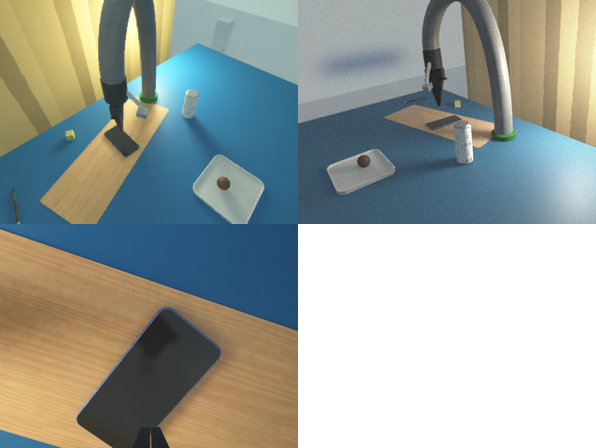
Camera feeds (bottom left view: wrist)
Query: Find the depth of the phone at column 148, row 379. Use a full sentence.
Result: From the lens, the phone at column 148, row 379 is about 0.183 m away.
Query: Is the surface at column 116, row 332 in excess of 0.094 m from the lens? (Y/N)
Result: Y.
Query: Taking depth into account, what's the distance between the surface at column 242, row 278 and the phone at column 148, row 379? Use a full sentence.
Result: Measured point to point, the surface at column 242, row 278 and the phone at column 148, row 379 are 0.129 m apart.
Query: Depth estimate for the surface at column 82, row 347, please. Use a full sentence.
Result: The distance between the lens and the surface at column 82, row 347 is 0.186 m.
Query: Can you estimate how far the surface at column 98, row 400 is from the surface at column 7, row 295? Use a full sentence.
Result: The vector from the surface at column 7, row 295 to the surface at column 98, row 400 has a length of 0.133 m.
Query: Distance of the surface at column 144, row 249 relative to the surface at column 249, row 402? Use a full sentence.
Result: Measured point to point, the surface at column 249, row 402 and the surface at column 144, row 249 are 0.184 m apart.
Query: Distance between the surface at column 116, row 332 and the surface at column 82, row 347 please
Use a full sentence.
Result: The 3D distance between the surface at column 116, row 332 and the surface at column 82, row 347 comes to 0.037 m.
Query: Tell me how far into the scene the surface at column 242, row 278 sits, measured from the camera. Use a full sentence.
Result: The camera sees the surface at column 242, row 278 at a depth of 0.172 m.
